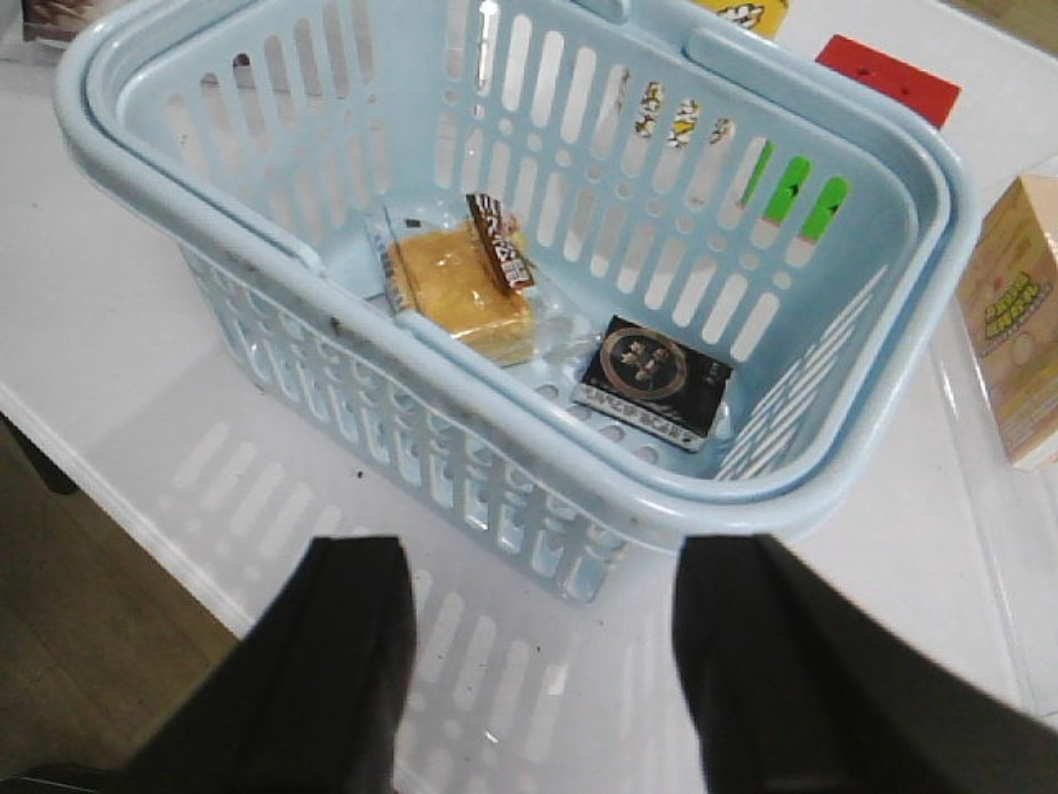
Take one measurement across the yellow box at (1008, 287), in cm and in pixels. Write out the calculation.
Physical size ≈ 16.1 cm
Edges: (1008, 187), (1008, 457)
Size in the image = 457 − 187 = 270 px
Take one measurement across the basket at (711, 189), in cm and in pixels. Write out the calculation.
Physical size ≈ 30.8 cm
Edges: (95, 27), (881, 426)
Size in the image = √((881 − 95)² + (426 − 27)²) = 881 px
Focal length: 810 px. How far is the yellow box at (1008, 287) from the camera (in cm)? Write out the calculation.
Depth = focal length × physical size ÷ size in the image = 810 × 16.1 ÷ 270 = 48.3 cm
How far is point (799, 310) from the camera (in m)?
0.40
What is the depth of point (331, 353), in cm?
32.5
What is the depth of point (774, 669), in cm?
8.4
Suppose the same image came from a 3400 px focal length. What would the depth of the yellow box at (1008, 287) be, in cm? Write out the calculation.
Depth = focal length × physical size ÷ size in the image = 3400 × 16.1 ÷ 270 = 202.7 cm
